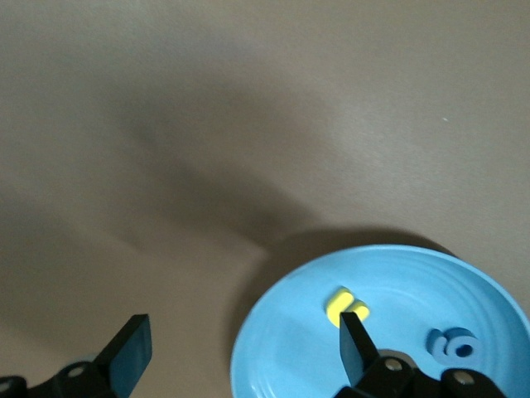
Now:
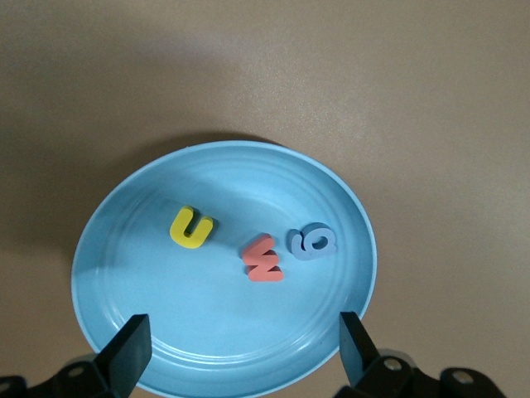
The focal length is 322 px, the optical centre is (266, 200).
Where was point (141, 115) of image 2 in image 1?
[327, 203]
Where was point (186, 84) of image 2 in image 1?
[374, 183]
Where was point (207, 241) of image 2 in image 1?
hidden
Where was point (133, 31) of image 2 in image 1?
[342, 135]
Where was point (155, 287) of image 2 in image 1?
[295, 352]
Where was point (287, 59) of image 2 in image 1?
[472, 176]
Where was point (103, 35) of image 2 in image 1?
[316, 135]
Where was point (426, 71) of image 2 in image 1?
out of view
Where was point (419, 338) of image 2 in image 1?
out of view
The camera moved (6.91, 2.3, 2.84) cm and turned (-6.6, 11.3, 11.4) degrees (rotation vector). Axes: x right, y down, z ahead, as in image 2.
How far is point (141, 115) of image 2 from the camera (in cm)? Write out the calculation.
In image 1: (327, 203)
Lens distortion: small
Corrected for the turn = (327, 203) rotated by (6.6, -11.3, -11.4) degrees = (259, 160)
Parallax in x = 259 - 141 = 118 px
Pixels from centre = 259 - 266 = -7 px
Depth = (focal length × move right - pixels from centre × move ahead) / parallax = (322 × 6.91 - (-7) × 2.84) / 118 = (2225.02 - (-19.88)) / 118 = 2244.9 / 118 = 19.0 cm
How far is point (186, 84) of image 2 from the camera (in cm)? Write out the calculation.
In image 1: (374, 183)
Lens distortion: small
Corrected for the turn = (374, 183) rotated by (6.6, -11.3, -11.4) degrees = (300, 133)
Parallax in x = 300 - 186 = 114 px
Pixels from centre = 300 - 266 = 34 px
Depth = (focal length × move right - pixels from centre × move ahead) / parallax = (322 × 6.91 - 34 × 2.84) / 114 = (2225.02 - 96.56) / 114 = 2128.46 / 114 = 18.7 cm
